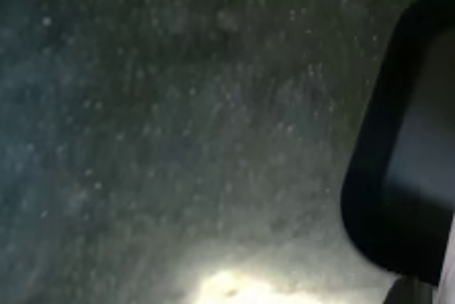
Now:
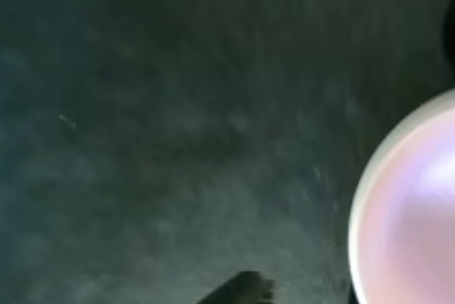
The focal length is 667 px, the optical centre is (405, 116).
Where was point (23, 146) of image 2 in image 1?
[4, 51]
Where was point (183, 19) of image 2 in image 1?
out of view
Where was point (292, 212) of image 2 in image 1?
[286, 115]
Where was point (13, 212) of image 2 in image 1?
out of view
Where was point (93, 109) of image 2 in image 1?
[73, 10]
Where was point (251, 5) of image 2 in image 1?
out of view
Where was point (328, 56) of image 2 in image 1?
out of view
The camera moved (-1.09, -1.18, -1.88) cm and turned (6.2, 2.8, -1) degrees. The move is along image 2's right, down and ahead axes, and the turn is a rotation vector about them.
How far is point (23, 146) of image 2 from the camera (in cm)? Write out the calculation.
Same point in image 1: (4, 51)
Lens distortion: small
Without the rotation = (4, 51) rotated by (-6.2, -2.8, 1) degrees = (-39, 115)
Disparity in x = -39 − 23 = -62 px
Pixels from centre = -39 − 405 = -444 px
Depth = (focal length × move right − pixels from centre × move ahead) ÷ disparity = (667 × (-1.09) − (-444) × (-1.88)) ÷ (-62) = (-727.03 − 834.72) ÷ (-62) = -1561.75 ÷ (-62) = 25.2 cm
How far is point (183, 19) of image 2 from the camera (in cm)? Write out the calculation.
Same point in image 1: out of view, so can't triangulate
Depth by eye ≈ 25.6 cm
